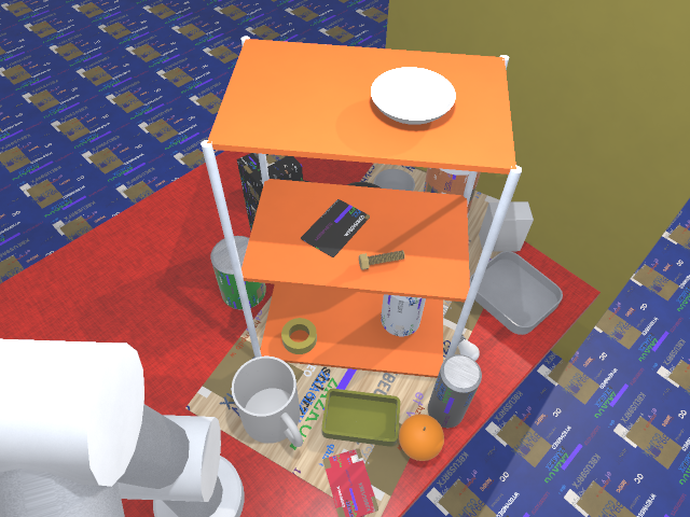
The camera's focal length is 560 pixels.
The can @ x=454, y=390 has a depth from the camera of 71 centimeters.
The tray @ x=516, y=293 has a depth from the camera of 95 centimeters.
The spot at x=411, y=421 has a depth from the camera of 77 centimeters.
